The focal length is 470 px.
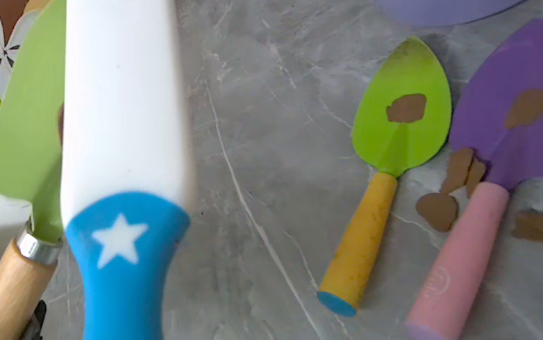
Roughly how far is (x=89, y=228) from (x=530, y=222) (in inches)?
11.79

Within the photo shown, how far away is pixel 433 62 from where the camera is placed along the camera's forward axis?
1.350 ft

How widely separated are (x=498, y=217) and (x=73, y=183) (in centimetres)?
29.4

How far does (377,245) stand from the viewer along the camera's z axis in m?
0.37

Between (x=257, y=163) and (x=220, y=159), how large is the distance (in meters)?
0.05

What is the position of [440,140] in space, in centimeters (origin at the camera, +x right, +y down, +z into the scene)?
(11.1, -2.2, 39.1)

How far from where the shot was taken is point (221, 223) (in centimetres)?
47.4

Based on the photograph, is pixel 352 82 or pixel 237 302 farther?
pixel 352 82

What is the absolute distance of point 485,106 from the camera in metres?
0.39

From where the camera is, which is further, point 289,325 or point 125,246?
point 289,325

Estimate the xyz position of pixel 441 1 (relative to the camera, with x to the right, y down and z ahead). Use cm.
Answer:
(11.8, -12.0, 40.2)

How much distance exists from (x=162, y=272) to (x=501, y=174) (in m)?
0.31

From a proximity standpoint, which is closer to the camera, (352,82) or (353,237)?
(353,237)

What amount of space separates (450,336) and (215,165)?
0.886 ft

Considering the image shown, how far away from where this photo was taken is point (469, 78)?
1.348 ft

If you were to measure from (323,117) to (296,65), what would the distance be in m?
0.08

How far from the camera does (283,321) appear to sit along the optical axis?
39.6cm

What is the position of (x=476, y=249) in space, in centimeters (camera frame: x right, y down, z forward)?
(10.9, 4.1, 33.1)

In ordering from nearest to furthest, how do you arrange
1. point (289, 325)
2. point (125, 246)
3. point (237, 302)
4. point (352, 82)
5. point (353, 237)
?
point (125, 246) → point (353, 237) → point (289, 325) → point (237, 302) → point (352, 82)

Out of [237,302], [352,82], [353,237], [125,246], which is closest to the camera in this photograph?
[125,246]

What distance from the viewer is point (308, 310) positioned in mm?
391

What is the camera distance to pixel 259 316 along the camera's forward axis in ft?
1.34

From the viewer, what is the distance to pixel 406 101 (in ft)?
1.38
